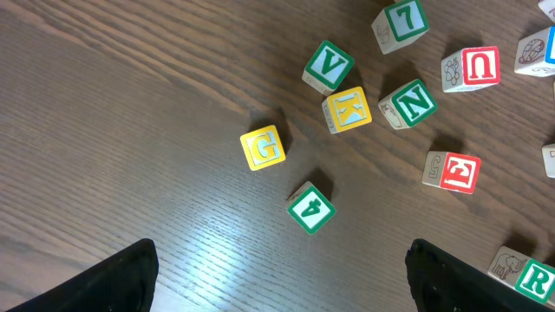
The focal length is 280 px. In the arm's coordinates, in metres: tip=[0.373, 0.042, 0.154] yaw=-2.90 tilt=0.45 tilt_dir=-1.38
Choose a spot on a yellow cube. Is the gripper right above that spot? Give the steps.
Yellow cube: pixel (263, 147)
Spot straight below the gripper: (274, 192)
Error right in the image ≈ -0.009 m
Error up in the image ≈ 0.040 m
Image right, in the arm's axes = (cos(yaw), sin(yaw)) = (cos(-2.90), sin(-2.90)) = (-0.971, -0.239)
Image up, in the arm's axes = (-sin(yaw), cos(yaw)) = (0.239, -0.971)
Move = error right · image right + error up · image up = -0.009 · (-0.971, -0.239) + 0.040 · (0.239, -0.971) = (0.018, -0.037) m
Goal = tip + move = (0.373, 0.042) + (0.018, -0.037) = (0.391, 0.005) m
Length of the move = √(0.018² + (-0.037)²) = 0.041 m
Lined up (within 0.02 m)? 0.041 ≥ 0.02, so no
